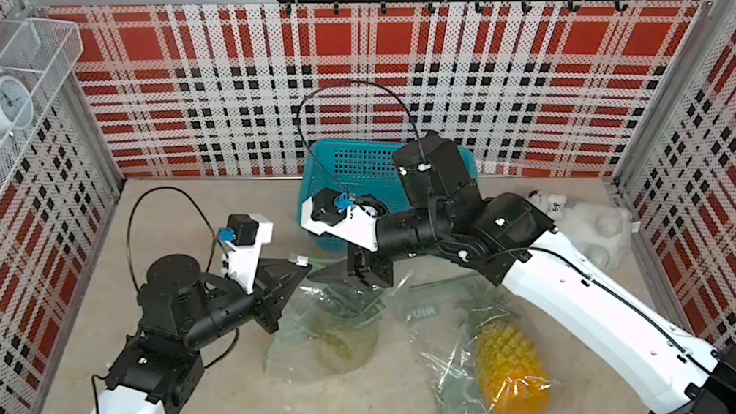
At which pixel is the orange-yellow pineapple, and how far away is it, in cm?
(515, 371), 82.6 cm
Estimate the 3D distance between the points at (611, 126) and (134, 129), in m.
1.040
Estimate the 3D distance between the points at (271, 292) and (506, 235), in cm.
28.4
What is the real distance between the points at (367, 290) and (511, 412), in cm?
34.7
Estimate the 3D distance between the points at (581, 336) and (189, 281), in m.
0.394
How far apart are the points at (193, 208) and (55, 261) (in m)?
0.584
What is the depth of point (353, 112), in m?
1.155
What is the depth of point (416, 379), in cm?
93.2
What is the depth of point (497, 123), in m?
1.187
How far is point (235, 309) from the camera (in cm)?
64.6
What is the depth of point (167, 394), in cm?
54.8
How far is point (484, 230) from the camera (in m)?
0.512
